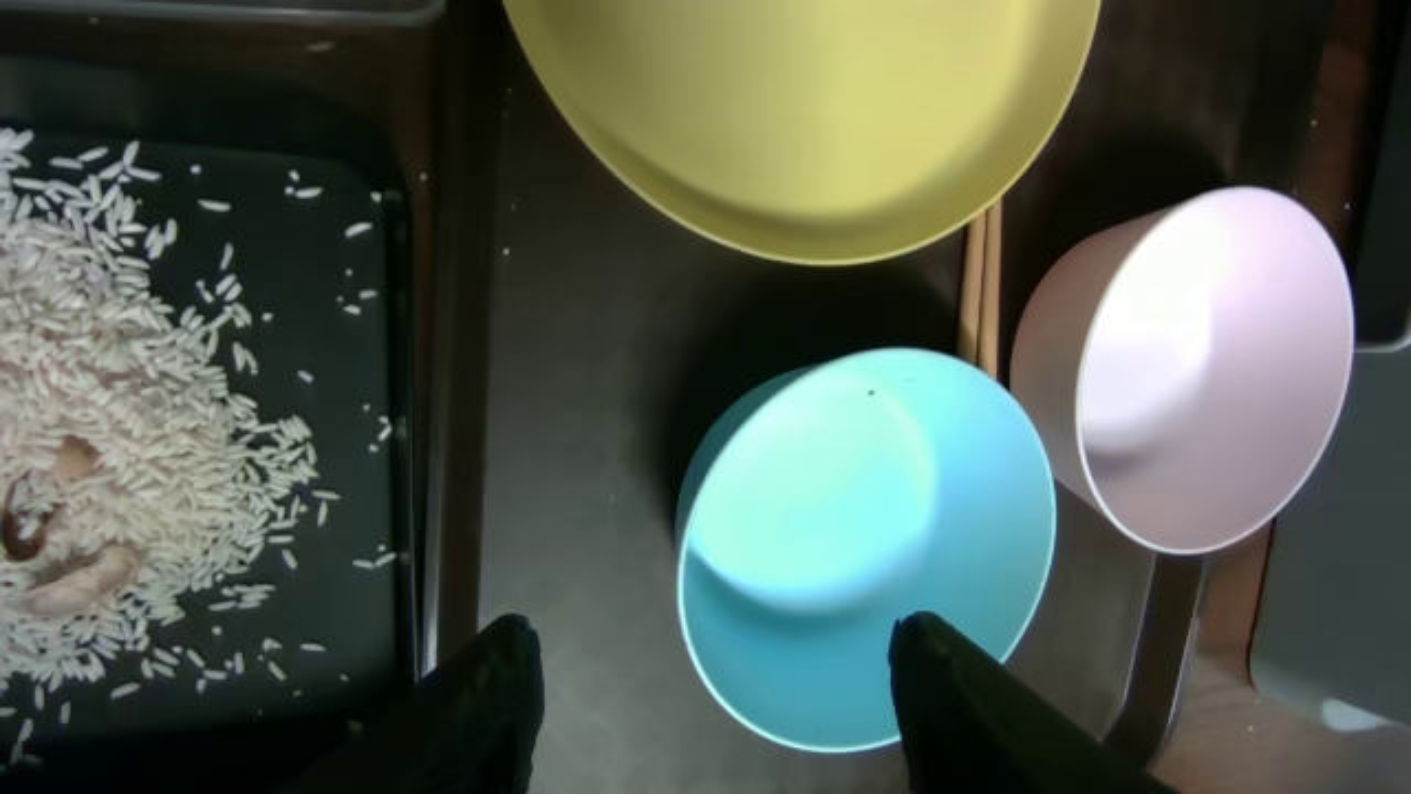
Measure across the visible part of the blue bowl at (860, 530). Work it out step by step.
True size ≈ 11.7 cm
Edge pixels: (677, 597), (1054, 503)
Size in pixels = √((1054 − 677)² + (597 − 503)²) = 389 px
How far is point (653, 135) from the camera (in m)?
0.206
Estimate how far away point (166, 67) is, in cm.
17.1
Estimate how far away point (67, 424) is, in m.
0.175
